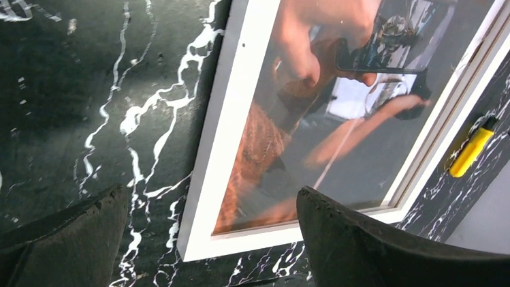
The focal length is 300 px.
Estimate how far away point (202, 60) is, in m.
0.195
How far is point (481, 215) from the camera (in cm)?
66.3
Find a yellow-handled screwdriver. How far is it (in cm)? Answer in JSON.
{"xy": [466, 157], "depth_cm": 44.9}
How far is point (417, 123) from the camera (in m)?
0.345
